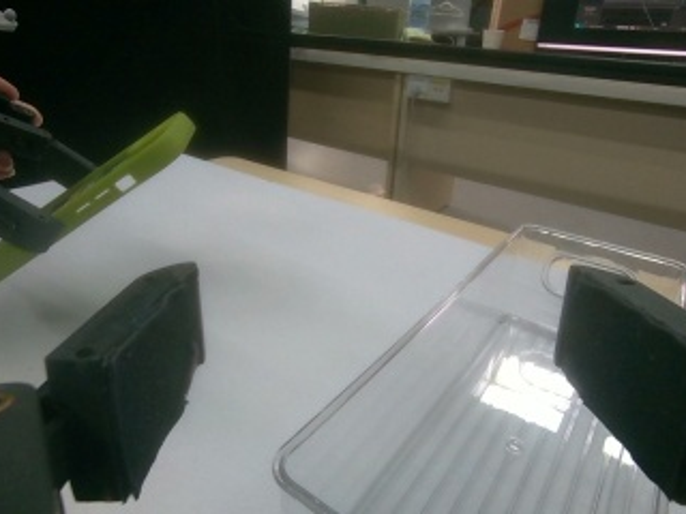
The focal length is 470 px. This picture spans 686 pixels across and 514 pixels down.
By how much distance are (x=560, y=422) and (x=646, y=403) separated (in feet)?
0.651

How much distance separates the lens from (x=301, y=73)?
6.572 ft

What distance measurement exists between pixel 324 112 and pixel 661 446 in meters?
2.050

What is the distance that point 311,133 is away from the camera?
6.872 ft

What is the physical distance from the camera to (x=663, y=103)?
1327 millimetres

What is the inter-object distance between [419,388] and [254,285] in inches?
7.43

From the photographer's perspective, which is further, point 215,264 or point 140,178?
point 215,264

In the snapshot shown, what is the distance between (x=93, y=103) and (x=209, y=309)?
1109mm

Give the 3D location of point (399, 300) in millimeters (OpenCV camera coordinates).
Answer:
(44, 34, 365)

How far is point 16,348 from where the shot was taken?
0.294 metres

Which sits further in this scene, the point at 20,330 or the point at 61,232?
the point at 20,330

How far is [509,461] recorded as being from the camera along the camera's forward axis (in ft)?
0.749

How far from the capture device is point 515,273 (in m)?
0.336

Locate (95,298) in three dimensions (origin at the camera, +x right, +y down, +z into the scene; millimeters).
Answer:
(-188, 32, 350)

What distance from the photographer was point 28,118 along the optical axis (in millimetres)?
313

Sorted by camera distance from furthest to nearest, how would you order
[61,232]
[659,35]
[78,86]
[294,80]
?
[294,80], [659,35], [78,86], [61,232]

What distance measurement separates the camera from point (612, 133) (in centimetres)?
144.4

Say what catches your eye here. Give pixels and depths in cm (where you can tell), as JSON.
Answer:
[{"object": "case", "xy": [86, 193], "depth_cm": 25.5}, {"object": "clear plastic tray", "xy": [483, 407]}]
